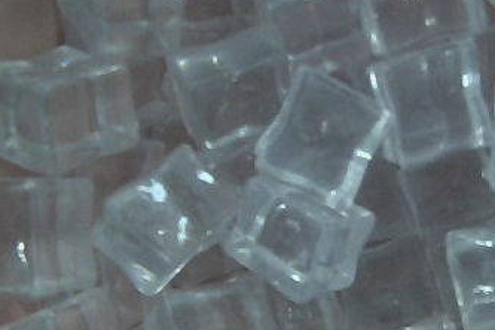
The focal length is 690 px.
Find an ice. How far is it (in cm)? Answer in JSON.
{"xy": [18, 231], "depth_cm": 13.8}
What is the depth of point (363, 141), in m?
0.150
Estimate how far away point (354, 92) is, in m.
0.151
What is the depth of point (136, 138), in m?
0.151
